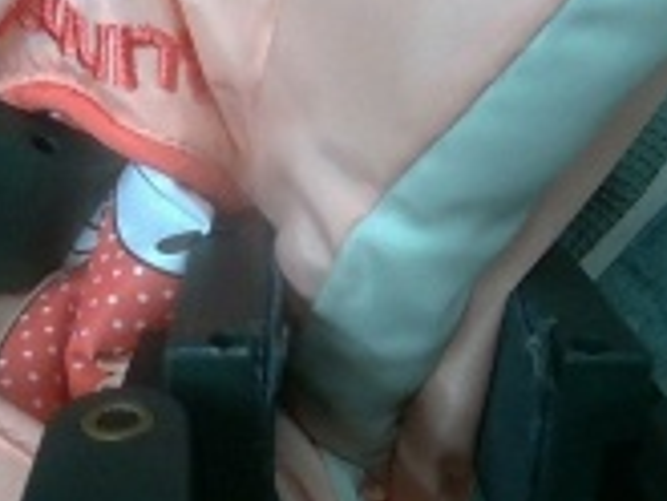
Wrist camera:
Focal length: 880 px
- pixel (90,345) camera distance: 8.6 cm.
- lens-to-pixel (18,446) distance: 7.9 cm.
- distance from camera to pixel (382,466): 9.7 cm.
